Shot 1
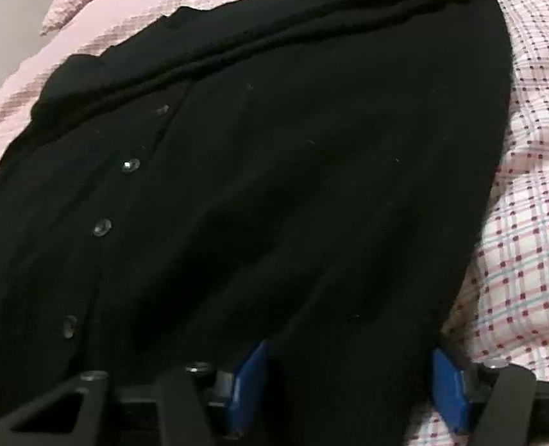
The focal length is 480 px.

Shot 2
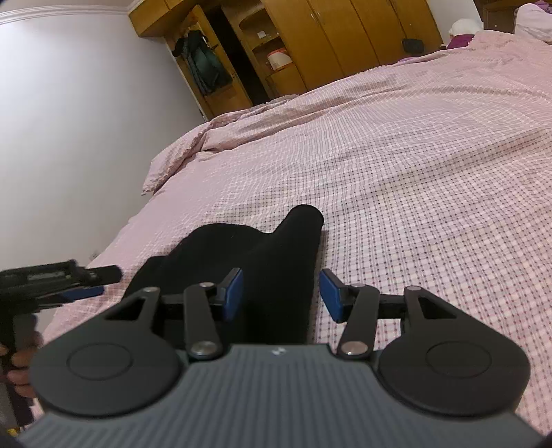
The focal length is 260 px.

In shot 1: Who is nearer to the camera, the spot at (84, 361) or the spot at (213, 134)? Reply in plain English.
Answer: Out of the spot at (84, 361) and the spot at (213, 134), closest to the camera is the spot at (84, 361).
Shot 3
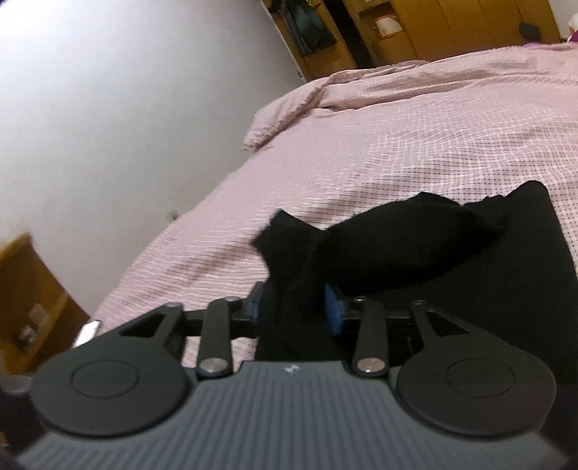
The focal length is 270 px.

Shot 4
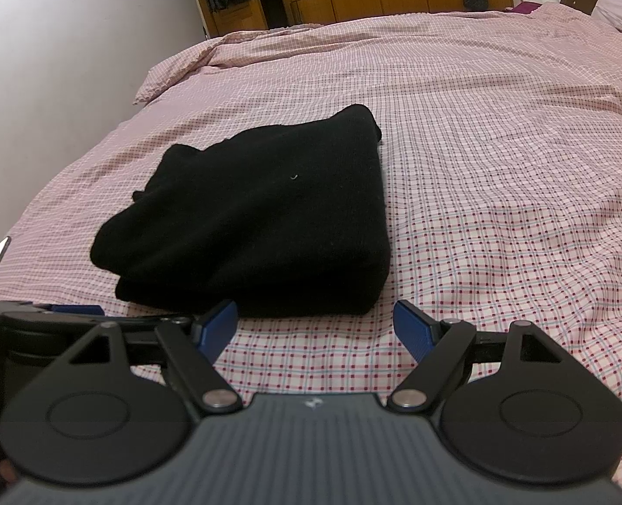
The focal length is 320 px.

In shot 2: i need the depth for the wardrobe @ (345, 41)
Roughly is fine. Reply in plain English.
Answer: Measured from the camera, the wardrobe @ (345, 41) is 82 inches away.
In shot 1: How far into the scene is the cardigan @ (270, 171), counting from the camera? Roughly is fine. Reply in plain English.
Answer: Along the camera's viewing axis, the cardigan @ (270, 171) is 9 inches out.
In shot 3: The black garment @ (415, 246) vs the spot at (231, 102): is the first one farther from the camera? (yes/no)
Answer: no
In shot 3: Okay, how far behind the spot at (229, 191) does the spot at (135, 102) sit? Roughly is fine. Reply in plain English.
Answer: The spot at (135, 102) sits deeper in the scene than the spot at (229, 191), by 29 inches.
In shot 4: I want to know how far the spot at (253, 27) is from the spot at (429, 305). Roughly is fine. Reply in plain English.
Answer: Going straight from the spot at (253, 27) to the spot at (429, 305) covers 129 inches.
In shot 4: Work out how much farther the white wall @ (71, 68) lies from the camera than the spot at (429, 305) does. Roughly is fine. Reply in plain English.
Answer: The extra depth of the white wall @ (71, 68) over the spot at (429, 305) is 47 inches.
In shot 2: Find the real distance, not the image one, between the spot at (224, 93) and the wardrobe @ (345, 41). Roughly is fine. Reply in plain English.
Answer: A string stretched from the spot at (224, 93) to the wardrobe @ (345, 41) would measure 61 inches.
